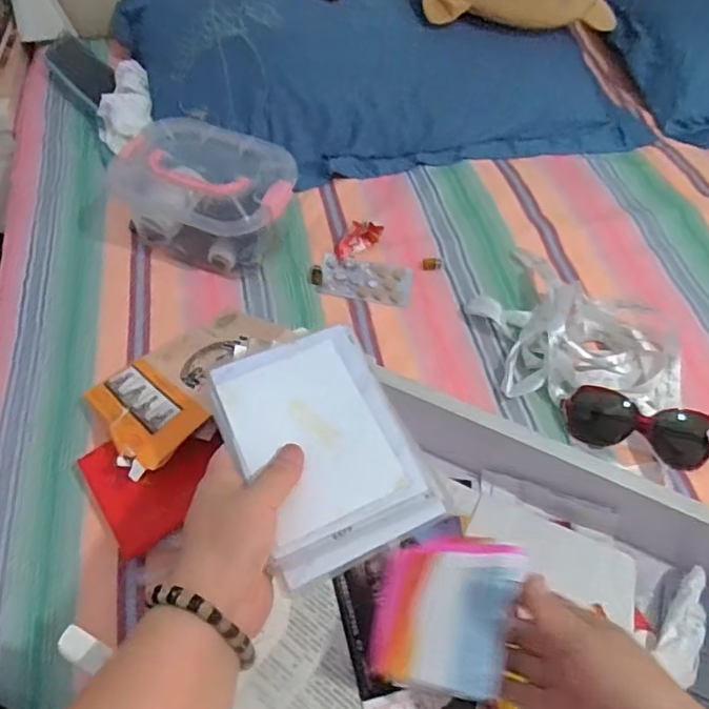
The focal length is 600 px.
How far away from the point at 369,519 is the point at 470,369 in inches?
12.42

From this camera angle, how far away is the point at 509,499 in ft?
1.783

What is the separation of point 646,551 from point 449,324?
0.979 ft

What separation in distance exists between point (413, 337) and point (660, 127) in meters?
0.586

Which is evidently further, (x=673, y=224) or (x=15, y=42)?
(x=15, y=42)

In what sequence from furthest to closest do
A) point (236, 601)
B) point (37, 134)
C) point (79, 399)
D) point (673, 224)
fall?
1. point (37, 134)
2. point (673, 224)
3. point (79, 399)
4. point (236, 601)

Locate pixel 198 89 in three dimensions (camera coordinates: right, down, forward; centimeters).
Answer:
(-21.1, -35.7, 81.6)

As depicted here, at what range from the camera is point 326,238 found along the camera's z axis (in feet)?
2.494

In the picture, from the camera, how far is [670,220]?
771 mm

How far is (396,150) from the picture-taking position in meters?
0.852

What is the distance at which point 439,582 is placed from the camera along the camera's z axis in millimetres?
427

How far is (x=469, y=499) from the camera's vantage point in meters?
0.544

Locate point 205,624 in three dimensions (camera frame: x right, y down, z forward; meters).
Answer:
(-0.072, 0.130, 0.291)

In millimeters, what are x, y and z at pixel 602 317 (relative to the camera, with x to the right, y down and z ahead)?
(270, -41, 658)

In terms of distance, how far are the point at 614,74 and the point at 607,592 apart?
0.834 metres

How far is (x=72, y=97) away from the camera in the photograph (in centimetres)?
89.7

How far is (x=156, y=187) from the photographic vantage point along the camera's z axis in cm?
69.4

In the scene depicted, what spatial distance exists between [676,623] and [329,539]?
11.86 inches

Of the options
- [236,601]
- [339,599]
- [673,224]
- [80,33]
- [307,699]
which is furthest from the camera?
[80,33]

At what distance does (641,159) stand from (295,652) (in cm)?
79.3

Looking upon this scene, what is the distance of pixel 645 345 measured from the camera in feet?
1.961

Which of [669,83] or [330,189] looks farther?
[669,83]
